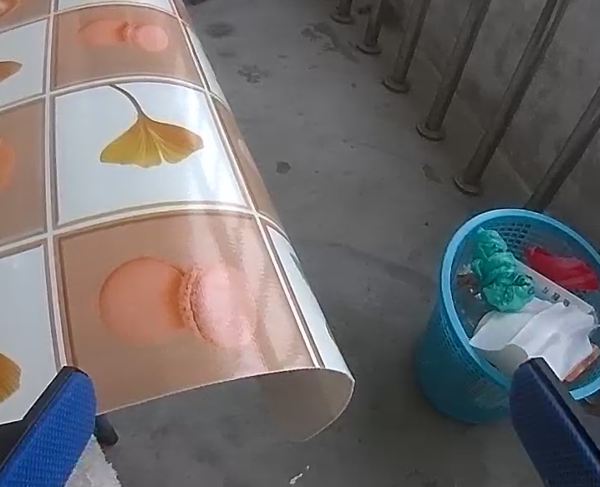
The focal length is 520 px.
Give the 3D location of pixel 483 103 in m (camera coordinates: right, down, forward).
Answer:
(0.397, -0.302, 1.034)

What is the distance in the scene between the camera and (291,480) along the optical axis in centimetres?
61.4

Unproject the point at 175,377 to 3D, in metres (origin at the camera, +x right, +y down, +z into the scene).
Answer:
(-0.044, 0.048, 0.174)

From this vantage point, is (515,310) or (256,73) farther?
(256,73)

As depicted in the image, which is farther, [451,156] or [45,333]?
[451,156]

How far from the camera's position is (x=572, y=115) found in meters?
0.81

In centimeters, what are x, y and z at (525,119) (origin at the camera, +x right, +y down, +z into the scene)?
(44.8, -24.5, 93.2)

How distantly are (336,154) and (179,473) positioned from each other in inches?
24.83

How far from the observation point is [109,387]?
16.9 cm

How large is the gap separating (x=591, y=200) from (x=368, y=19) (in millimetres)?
665

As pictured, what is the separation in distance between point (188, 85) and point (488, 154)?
0.73 meters

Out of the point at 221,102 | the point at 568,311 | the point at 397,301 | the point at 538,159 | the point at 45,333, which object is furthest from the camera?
the point at 538,159

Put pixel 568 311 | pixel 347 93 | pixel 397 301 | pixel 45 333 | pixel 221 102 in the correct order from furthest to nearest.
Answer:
pixel 347 93
pixel 397 301
pixel 568 311
pixel 221 102
pixel 45 333

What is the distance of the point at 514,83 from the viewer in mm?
757

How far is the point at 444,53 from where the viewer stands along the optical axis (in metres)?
1.09

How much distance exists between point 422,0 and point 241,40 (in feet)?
1.46

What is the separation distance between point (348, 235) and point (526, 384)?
75.4 cm

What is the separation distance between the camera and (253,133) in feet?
3.19

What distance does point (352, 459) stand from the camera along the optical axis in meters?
0.64

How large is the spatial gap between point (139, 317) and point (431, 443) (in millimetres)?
590

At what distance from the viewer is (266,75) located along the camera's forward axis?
42.54 inches

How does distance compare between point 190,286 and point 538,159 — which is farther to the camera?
point 538,159

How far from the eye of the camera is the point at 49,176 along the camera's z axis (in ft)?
0.73
